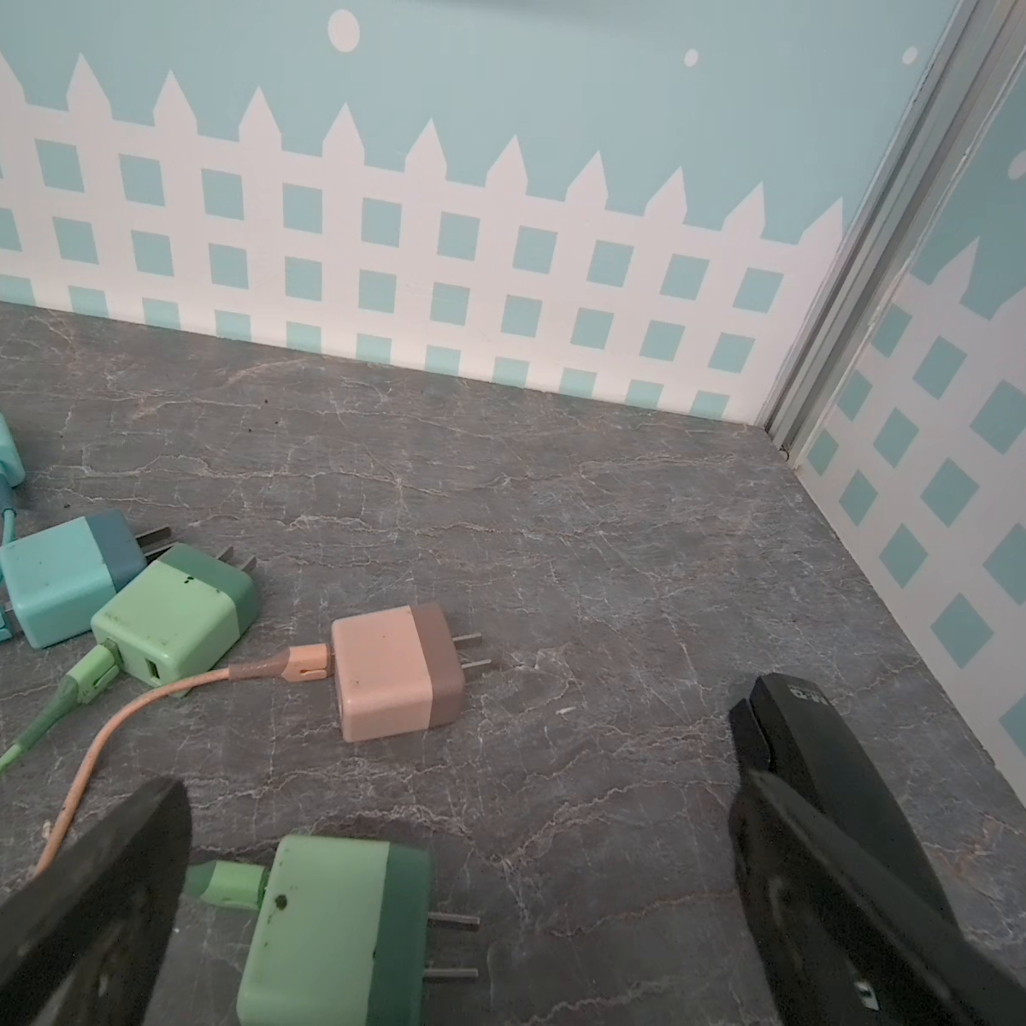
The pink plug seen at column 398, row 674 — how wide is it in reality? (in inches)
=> A gripper closing on the pink plug seen at column 398, row 674 needs an opening of about 1.9 inches.
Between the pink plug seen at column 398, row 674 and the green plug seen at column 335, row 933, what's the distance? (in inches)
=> In the real scene, the pink plug seen at column 398, row 674 and the green plug seen at column 335, row 933 are separated by 3.0 inches, point to point.
